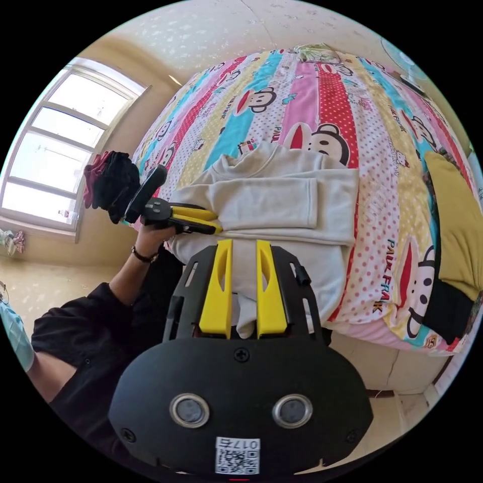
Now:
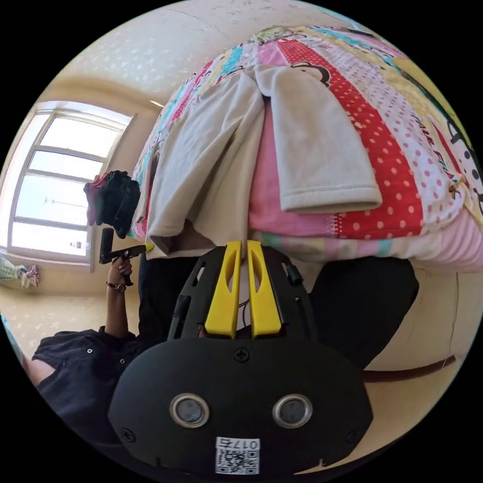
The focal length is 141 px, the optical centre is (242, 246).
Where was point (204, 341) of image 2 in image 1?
on the gripper
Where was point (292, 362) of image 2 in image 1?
on the gripper
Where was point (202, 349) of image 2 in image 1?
on the gripper
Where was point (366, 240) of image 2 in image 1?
hidden
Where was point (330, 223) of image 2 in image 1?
hidden
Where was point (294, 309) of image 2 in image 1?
on the gripper
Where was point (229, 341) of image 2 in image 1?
on the gripper
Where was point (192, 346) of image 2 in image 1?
on the gripper
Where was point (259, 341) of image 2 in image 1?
on the gripper
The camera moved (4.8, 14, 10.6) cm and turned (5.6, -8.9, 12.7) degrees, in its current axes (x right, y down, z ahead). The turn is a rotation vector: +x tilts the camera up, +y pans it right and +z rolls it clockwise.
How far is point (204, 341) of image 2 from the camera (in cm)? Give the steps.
Match in image 1: it moves with the camera, so can't triangulate
Estimated depth ~ 4.8 cm
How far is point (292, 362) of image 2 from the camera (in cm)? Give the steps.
Match in image 1: it moves with the camera, so can't triangulate
Estimated depth ~ 4.1 cm
